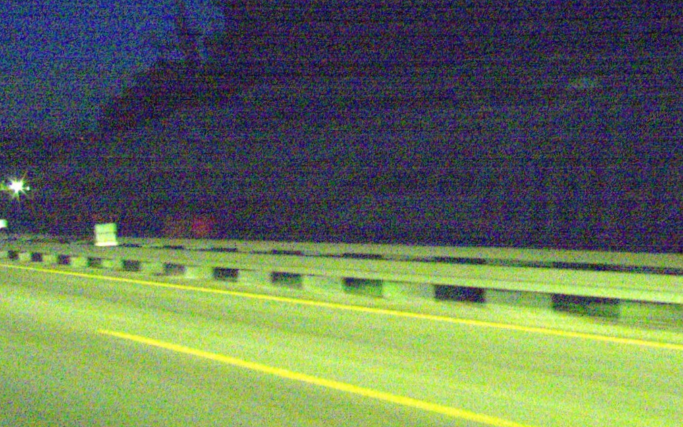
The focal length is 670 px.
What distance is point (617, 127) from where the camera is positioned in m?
52.0

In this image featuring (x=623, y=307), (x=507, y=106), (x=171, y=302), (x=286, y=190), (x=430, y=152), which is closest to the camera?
(x=623, y=307)

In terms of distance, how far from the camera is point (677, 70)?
2555 inches

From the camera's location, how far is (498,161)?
60020 mm

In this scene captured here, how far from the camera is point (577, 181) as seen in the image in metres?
53.6

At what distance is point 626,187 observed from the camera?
51.4m

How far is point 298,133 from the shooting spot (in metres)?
79.5

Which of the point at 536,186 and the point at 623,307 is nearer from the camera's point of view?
the point at 623,307

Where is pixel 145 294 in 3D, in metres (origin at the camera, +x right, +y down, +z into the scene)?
(-3.77, 1.52, 13.36)

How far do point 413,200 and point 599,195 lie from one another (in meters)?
18.7

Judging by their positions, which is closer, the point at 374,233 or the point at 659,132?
the point at 659,132

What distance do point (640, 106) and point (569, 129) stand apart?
603 cm

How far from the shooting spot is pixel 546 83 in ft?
242

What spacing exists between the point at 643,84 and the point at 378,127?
27.3 meters

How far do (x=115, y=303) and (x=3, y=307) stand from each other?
1735mm

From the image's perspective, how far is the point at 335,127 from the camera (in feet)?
257

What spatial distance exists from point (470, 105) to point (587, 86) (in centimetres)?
1219

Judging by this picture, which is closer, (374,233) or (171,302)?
(171,302)

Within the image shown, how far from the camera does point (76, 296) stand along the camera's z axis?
13182 millimetres

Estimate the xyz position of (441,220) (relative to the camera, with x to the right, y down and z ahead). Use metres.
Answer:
(9.52, 0.62, 62.81)

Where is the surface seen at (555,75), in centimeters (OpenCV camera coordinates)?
(2414, -1517, 7428)

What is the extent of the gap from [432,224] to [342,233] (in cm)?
1224

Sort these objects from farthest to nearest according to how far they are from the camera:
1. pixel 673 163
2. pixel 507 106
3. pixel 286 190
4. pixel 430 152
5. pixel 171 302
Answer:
1. pixel 286 190
2. pixel 430 152
3. pixel 507 106
4. pixel 673 163
5. pixel 171 302
